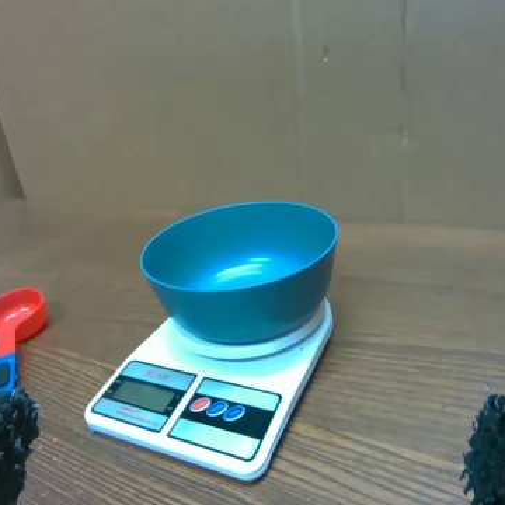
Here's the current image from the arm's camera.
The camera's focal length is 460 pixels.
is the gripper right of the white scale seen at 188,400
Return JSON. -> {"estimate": true}
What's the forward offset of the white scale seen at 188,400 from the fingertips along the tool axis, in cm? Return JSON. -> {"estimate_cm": 19.2}
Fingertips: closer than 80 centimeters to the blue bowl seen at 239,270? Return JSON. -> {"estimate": true}
